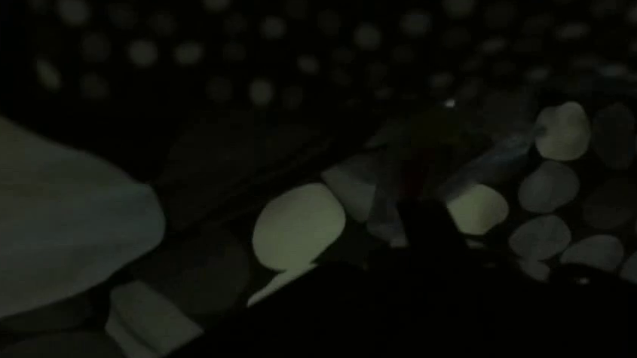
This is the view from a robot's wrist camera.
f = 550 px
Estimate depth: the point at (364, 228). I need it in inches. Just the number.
13
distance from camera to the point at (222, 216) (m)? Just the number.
0.21
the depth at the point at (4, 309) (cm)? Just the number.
18
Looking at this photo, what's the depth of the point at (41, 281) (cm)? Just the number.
18
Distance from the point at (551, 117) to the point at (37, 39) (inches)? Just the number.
12
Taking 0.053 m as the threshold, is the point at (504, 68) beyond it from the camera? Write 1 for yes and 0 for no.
1
